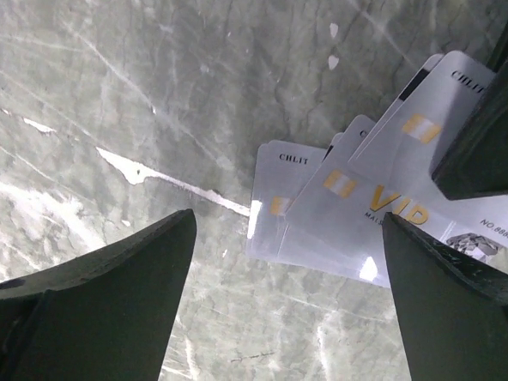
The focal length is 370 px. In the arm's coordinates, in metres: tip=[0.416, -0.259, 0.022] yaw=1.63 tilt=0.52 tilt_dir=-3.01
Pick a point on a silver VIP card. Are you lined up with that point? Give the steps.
Silver VIP card: at (507, 218)
Going straight down, the gripper lands at: (288, 213)
Offset right in the image ≈ 0.085 m
Offset up in the image ≈ 0.005 m
Image right, in the arm's axes = (cos(yaw), sin(yaw)) = (cos(1.63), sin(1.63)) = (-0.059, 0.998)
Image up, in the arm's axes = (-sin(yaw), cos(yaw)) = (-0.998, -0.059)
Move = offset right · image right + offset up · image up = 0.085 · (-0.059, 0.998) + 0.005 · (-0.998, -0.059) = (-0.010, 0.085) m
Target = tip + move = (0.416, -0.259) + (-0.010, 0.085) = (0.406, -0.174) m
Distance to move = √((-0.010)² + 0.085²) = 0.086 m
Lined up (within 0.02 m)? 0.086 ≥ 0.02, so no
